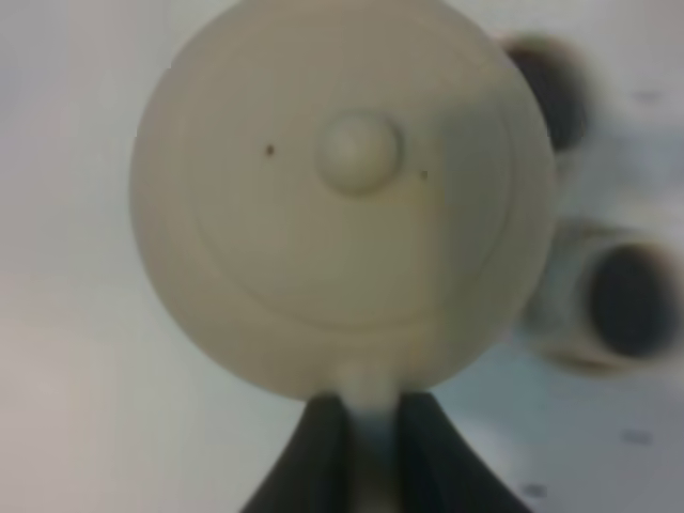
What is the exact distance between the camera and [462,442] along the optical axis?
0.096 meters

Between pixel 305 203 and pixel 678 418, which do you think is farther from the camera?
pixel 678 418

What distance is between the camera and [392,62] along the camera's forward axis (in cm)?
15.7

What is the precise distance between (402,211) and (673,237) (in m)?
0.201

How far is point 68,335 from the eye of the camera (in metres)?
0.273

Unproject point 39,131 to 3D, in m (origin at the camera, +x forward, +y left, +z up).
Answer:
(0.278, 0.128, 0.055)

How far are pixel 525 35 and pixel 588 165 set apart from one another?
0.218ft

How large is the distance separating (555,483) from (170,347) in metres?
0.179

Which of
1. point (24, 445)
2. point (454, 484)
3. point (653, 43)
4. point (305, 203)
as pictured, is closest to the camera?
point (454, 484)

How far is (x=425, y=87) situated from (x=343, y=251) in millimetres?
46

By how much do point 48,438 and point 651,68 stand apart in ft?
1.033

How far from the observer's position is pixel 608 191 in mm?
297

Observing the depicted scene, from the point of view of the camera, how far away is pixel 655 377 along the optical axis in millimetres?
297

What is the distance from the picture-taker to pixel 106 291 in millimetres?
275

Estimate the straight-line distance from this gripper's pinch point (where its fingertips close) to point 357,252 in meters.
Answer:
0.045

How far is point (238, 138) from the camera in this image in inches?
5.99

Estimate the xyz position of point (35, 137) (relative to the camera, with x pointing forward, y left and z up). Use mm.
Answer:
(278, 130, 52)

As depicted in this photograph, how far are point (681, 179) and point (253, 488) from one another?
0.239 meters

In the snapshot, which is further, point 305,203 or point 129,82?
point 129,82

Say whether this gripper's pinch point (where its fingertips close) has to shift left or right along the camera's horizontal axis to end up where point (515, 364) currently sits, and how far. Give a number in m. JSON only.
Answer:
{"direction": "right", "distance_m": 0.074}

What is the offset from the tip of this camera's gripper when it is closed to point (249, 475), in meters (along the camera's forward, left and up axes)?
(0.156, 0.043, -0.061)

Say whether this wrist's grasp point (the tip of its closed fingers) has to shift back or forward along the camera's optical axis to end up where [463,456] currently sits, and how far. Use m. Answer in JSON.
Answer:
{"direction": "back", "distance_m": 0.028}

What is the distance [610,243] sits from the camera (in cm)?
28.5

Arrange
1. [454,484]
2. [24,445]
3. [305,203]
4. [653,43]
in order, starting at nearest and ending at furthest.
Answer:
[454,484] → [305,203] → [24,445] → [653,43]

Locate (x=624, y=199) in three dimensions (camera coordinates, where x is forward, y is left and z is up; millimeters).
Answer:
(298, -131, 28)

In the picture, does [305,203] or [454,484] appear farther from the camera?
[305,203]

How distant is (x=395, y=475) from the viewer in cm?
10.6
